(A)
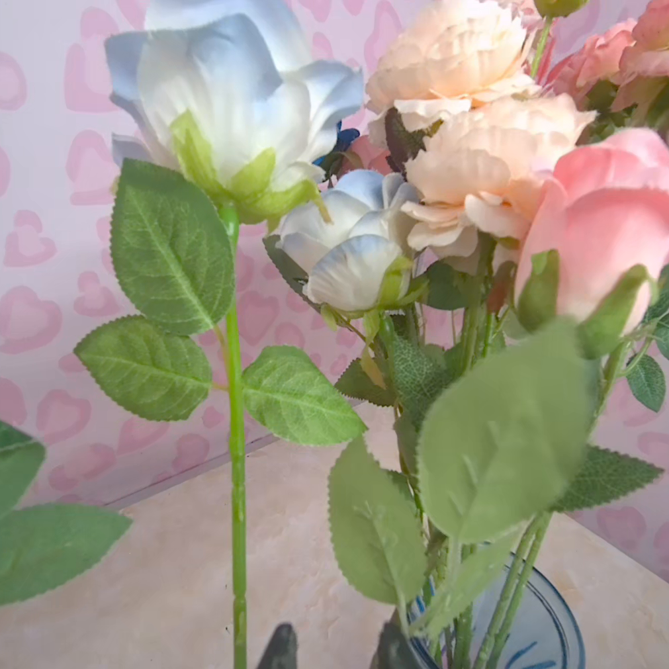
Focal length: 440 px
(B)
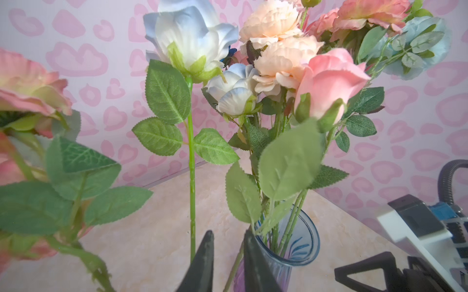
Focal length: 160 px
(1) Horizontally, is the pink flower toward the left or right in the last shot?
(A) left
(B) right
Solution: B
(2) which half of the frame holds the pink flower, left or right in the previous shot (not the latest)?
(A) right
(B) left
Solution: A
